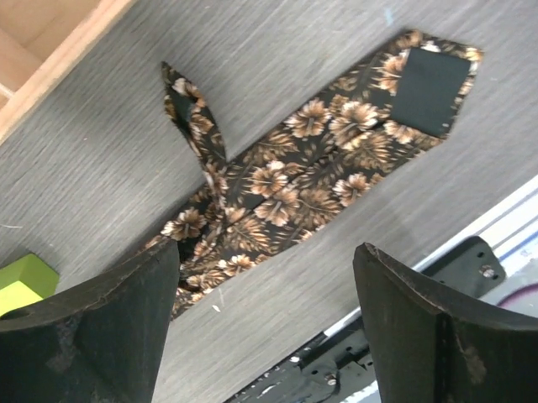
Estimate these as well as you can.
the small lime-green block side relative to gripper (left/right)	Left.
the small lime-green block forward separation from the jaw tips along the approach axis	0.015 m.
